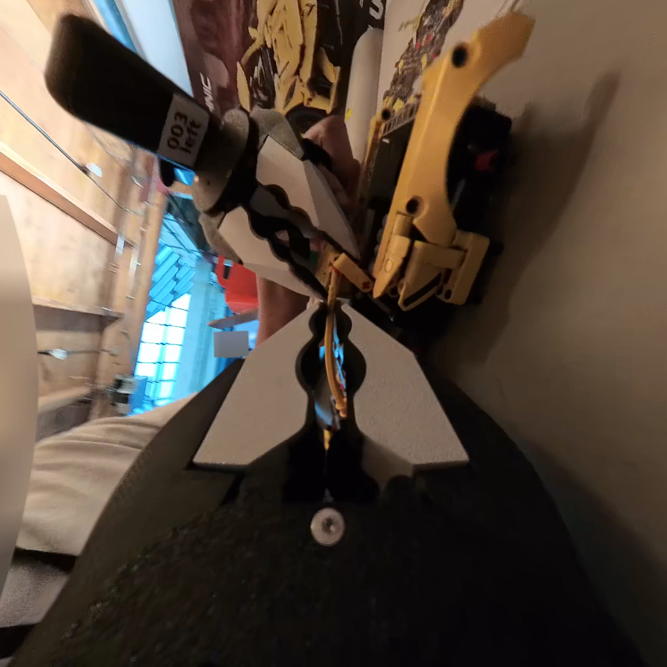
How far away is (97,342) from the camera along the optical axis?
4596 millimetres

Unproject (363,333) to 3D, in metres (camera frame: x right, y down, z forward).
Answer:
(0.011, 0.000, 0.108)

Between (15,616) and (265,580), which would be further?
(15,616)

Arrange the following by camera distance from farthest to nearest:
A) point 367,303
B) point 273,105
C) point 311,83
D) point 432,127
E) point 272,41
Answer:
point 273,105
point 311,83
point 272,41
point 367,303
point 432,127

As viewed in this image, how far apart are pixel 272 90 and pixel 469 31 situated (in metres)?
0.362

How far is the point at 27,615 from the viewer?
18.7 cm

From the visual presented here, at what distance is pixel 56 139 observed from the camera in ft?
10.873

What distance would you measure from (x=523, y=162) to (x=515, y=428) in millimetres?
110

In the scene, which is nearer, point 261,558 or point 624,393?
point 261,558

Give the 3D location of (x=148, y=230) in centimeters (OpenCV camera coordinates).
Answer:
(-326.5, -182.8, 494.8)

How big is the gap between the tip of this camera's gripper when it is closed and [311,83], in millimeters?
434

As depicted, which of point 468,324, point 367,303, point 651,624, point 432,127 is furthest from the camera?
point 367,303

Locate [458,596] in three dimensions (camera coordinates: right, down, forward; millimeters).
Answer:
(19, 39, 42)

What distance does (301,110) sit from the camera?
44.7cm

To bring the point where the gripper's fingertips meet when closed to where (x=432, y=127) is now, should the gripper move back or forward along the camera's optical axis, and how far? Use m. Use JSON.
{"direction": "back", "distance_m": 0.048}

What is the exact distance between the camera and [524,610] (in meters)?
0.041

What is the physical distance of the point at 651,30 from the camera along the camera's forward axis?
81mm

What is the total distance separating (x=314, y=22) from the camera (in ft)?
1.123

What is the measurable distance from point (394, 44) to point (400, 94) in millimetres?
65

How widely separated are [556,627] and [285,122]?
0.217m

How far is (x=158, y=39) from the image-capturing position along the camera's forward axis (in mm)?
3760

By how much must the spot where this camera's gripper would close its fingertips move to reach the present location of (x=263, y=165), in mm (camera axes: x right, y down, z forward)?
(-42, -89, 21)

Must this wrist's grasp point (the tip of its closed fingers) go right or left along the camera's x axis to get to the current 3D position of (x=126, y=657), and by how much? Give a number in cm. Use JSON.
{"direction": "left", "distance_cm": 2.7}

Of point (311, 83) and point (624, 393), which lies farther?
point (311, 83)

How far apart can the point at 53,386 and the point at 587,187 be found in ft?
17.980

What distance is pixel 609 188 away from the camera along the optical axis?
8.6cm

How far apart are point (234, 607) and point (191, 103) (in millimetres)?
252
